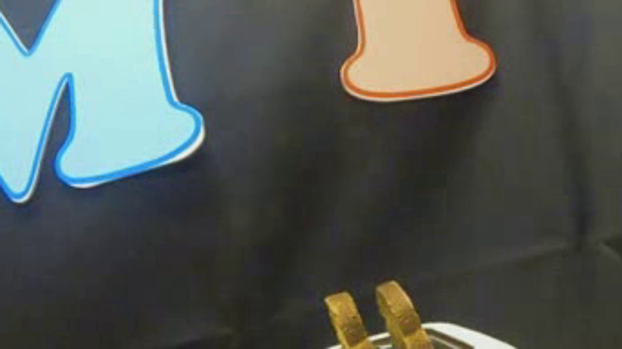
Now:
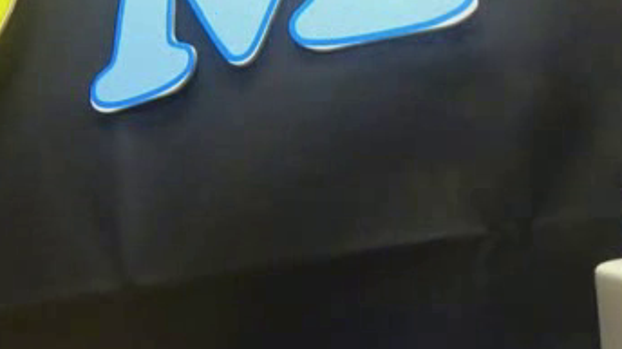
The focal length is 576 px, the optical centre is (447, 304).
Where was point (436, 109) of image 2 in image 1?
[177, 229]
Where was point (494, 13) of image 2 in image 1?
[222, 137]
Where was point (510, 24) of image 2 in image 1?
[241, 140]
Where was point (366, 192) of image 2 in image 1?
[131, 304]
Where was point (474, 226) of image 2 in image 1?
[218, 325]
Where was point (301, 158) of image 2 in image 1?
[77, 279]
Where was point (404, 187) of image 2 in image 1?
[159, 297]
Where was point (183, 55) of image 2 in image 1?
out of view
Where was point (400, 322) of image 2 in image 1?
out of view
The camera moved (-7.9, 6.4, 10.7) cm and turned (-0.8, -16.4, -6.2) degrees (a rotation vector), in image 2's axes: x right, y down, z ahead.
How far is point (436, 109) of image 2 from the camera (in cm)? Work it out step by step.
Same point in image 1: (177, 229)
Lens distortion: too large to triangulate
Depth by eye ≈ 40.6 cm
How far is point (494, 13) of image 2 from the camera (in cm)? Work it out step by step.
Same point in image 1: (222, 137)
Lens distortion: too large to triangulate
Depth by eye ≈ 39.6 cm
